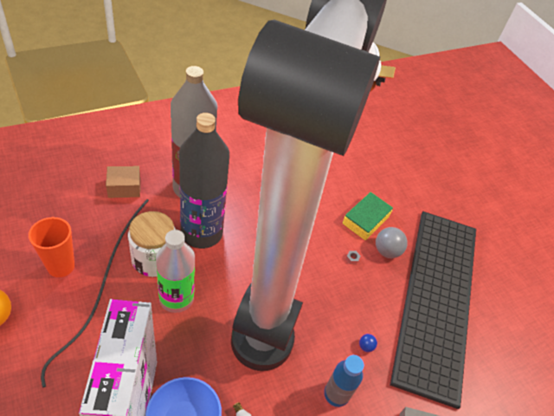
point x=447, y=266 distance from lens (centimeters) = 112.9
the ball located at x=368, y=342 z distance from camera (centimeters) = 97.7
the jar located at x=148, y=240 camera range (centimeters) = 96.8
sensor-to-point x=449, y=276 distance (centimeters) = 111.2
